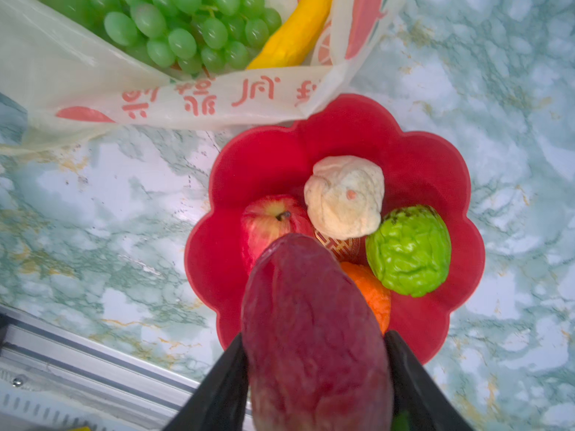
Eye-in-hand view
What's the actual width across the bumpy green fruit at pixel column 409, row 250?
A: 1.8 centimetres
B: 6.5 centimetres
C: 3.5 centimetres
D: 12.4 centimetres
B
